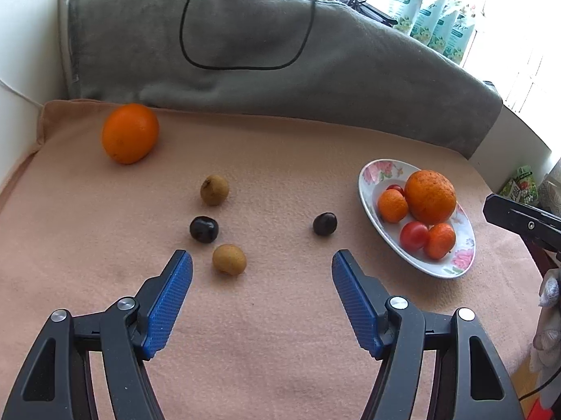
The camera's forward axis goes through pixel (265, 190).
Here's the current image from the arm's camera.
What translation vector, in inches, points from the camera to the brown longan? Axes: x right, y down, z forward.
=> [-1.7, 0.1, 8.9]
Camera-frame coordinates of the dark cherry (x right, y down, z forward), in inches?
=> [-1.9, 1.3, 7.9]
